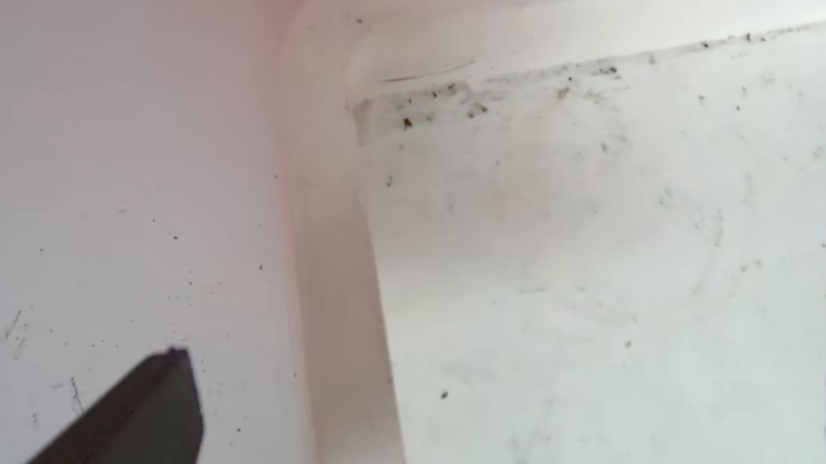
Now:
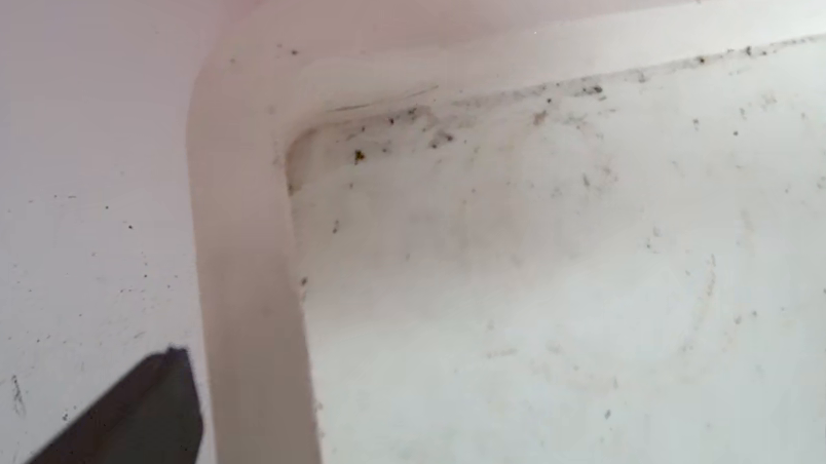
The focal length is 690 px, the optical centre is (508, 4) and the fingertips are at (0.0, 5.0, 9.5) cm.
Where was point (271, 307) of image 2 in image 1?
[347, 234]
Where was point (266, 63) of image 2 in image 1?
[336, 29]
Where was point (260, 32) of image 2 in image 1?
[328, 3]
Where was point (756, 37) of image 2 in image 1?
[755, 24]
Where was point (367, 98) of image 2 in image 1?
[413, 71]
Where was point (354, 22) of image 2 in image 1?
out of view
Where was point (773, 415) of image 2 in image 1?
[776, 349]
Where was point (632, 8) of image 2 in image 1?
out of view
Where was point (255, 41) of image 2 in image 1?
[325, 11]
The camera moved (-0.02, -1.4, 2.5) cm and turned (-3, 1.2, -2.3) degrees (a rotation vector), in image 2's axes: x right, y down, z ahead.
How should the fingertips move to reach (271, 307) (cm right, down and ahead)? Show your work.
Same point in image 1: (347, 234)
Lens distortion: small
Corrected for the turn = (347, 234) rotated by (3, -1.2, 2.3) degrees = (326, 189)
Shift in y = 189 - 307 = -118 px
Pixels from centre = 189 - 4 = 185 px
Depth = (focal length * move down - pixels from centre * move ahead) / shift = (690 * (-1.4) - 185 * 2.5) / (-118) = (-966 - 462.5) / (-118) = -1428.5 / (-118) = 12.1 cm
Right of the camera ≈ -4.2 cm
Down from the camera ≈ 5.0 cm
Offset = (right, down, depth) - fingertips = (-4.2, 5.0, 12.1) - (0.0, 5.0, 9.5) = (-4.2, 0.0, 2.6) cm
Between the fingers? no
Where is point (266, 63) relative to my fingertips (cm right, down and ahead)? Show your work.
Same point in image 1: (336, 29)
Lens distortion: small
Corrected for the turn = (336, 29) rotated by (3, -1.2, 2.3) degrees = (320, -14)
Shift in y = -14 - 63 = -77 px
Pixels from centre = -14 - 4 = -18 px
Depth = (focal length * move down - pixels from centre * move ahead) / shift = (690 * (-1.4) - (-18) * 2.5) / (-77) = (-966 - (-45)) / (-77) = -921 / (-77) = 12.0 cm
Right of the camera = (x - centre x) * depth / focal length = (266 - 508) * 12.0 / 690 = -4.2 cm
Down from the camera = (y - centre y) * depth / focal length = (63 - 4) * 12.0 / 690 = 1.0 cm
Offset = (right, down, depth) - fingertips = (-4.2, 1.0, 12.0) - (0.0, 5.0, 9.5) = (-4.2, -4.0, 2.5) cm
Between the fingers? no
